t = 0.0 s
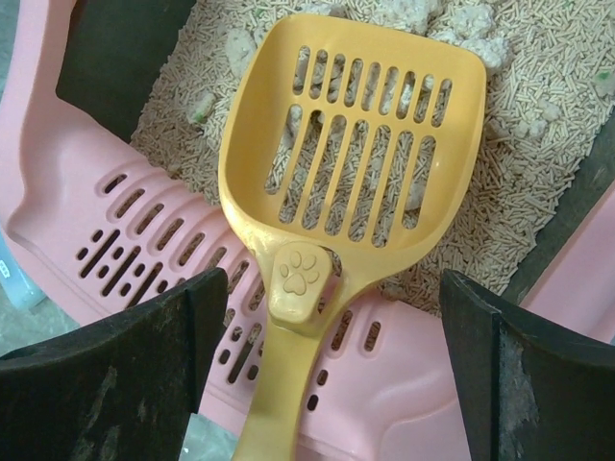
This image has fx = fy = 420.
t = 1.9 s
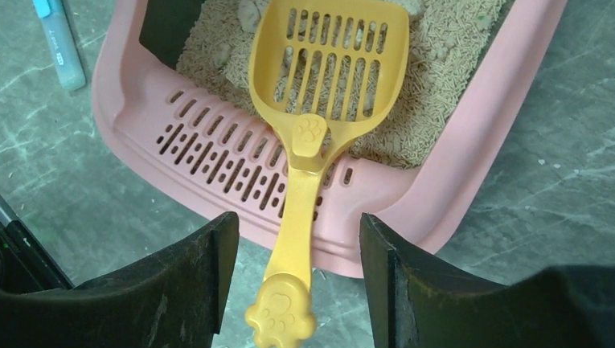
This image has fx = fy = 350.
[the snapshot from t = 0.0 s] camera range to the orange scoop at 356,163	21.2 cm
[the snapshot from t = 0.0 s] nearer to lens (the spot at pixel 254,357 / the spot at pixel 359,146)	the spot at pixel 254,357
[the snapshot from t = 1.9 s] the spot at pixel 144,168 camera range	23.2 cm
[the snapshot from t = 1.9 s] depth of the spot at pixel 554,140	25.5 cm
